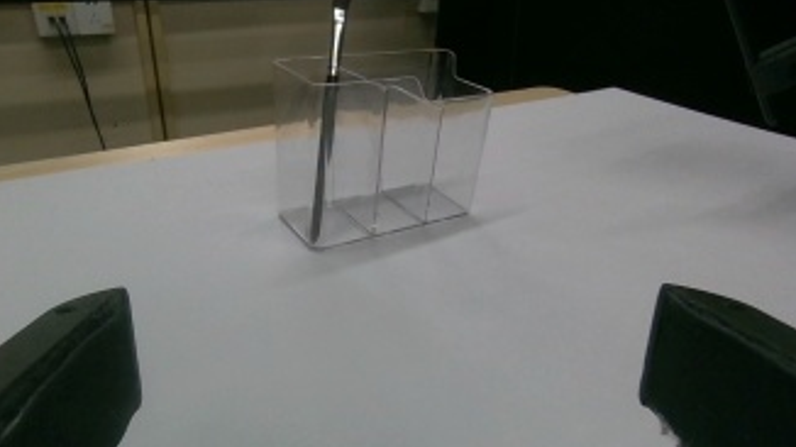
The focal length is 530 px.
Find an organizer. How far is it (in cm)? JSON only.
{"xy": [399, 159], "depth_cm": 31.8}
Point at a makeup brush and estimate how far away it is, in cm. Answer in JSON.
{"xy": [328, 130], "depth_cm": 28.5}
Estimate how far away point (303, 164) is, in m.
0.309
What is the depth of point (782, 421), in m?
0.062
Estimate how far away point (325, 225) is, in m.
0.318
